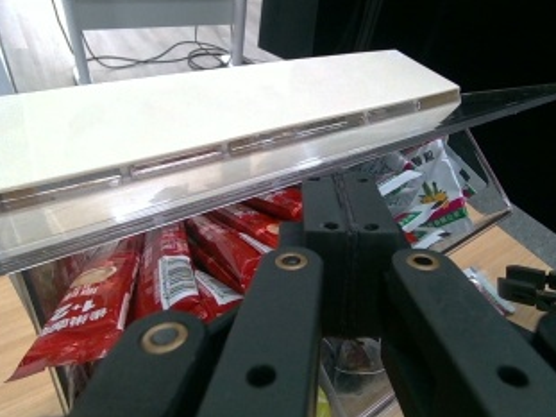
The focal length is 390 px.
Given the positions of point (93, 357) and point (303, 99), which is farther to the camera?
point (303, 99)

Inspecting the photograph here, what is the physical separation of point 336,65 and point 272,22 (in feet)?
6.292

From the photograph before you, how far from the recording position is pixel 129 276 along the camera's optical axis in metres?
0.150

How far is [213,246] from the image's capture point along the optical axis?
167 mm

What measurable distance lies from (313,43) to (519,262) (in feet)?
5.062

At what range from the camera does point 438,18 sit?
128.1 cm

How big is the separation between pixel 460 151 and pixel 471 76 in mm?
1246

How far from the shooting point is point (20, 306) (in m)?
0.374

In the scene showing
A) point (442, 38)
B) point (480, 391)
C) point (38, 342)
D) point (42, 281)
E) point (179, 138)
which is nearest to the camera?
point (480, 391)

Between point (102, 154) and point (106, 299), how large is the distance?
6.0cm

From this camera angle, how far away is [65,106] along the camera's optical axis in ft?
0.584

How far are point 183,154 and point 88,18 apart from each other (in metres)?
1.798

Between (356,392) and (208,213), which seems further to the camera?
(356,392)

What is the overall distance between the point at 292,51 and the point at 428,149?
1.831 m

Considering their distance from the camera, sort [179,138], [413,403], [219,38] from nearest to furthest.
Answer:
[413,403] < [179,138] < [219,38]

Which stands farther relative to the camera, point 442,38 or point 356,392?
point 442,38

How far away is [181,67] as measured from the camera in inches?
82.77

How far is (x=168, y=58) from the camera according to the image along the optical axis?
2154mm

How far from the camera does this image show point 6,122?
0.539 feet

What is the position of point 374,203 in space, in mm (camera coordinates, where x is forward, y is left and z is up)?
(101, -26, 1)

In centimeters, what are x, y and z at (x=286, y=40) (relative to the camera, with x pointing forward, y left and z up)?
(193.0, -4.8, 83.7)

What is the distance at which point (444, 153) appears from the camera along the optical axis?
0.808 feet

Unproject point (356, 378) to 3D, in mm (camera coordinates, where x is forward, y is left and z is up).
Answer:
(284, -59, -126)
